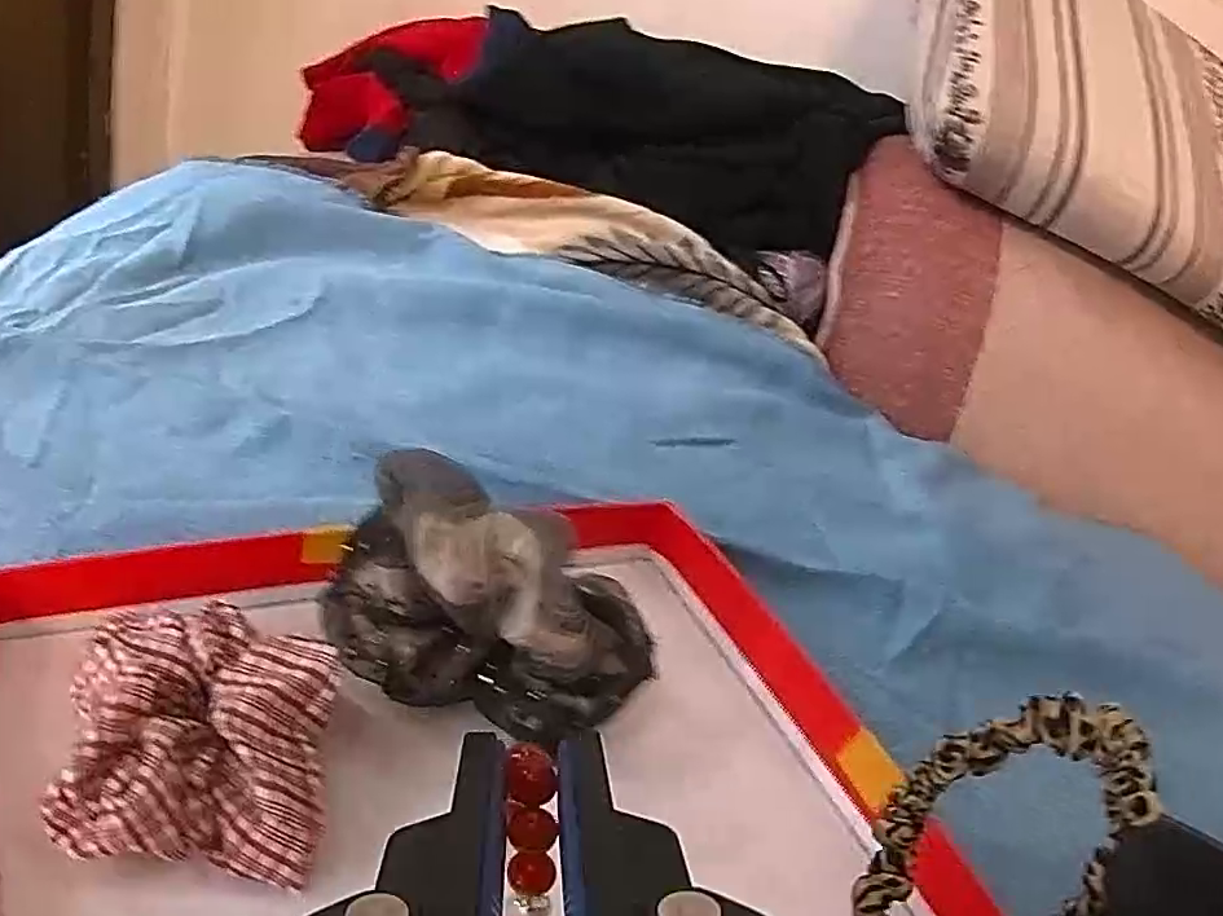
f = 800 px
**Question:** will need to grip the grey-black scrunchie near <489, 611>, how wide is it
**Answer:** 9.3 cm

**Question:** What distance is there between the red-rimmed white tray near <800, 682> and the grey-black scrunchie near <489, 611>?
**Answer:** 12.6 cm

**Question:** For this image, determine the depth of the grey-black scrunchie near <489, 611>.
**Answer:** 19.6 cm

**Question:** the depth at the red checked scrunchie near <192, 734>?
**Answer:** 18.1 cm

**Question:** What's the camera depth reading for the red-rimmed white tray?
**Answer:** 26.2 cm

